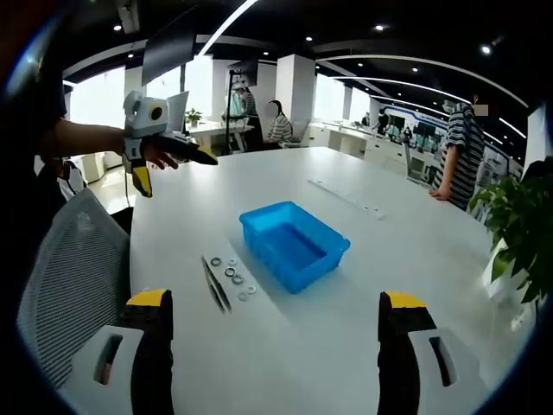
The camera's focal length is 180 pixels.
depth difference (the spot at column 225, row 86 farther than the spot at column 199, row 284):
3.1m
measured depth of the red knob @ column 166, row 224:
no red knob visible
